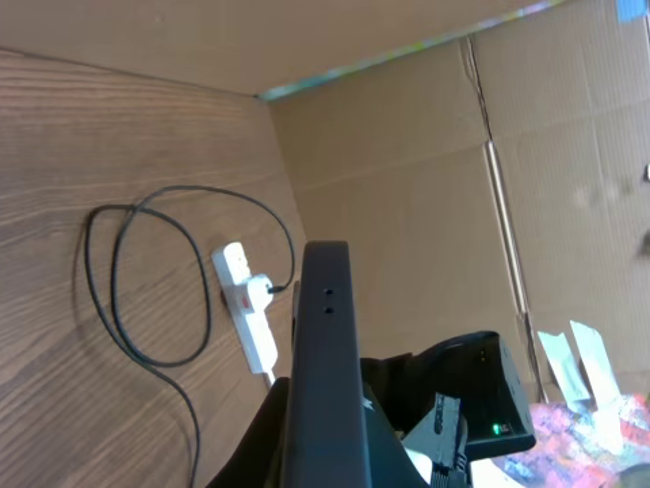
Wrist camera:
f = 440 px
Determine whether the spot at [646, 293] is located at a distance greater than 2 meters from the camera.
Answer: No.
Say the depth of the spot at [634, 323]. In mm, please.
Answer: Around 898 millimeters.
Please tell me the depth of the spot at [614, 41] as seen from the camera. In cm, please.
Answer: It's 79.6 centimeters away.
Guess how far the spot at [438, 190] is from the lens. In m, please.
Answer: Estimated at 0.932 meters.
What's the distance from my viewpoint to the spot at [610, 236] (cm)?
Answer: I'd say 87.1 centimeters.
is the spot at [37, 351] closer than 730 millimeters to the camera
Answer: Yes.
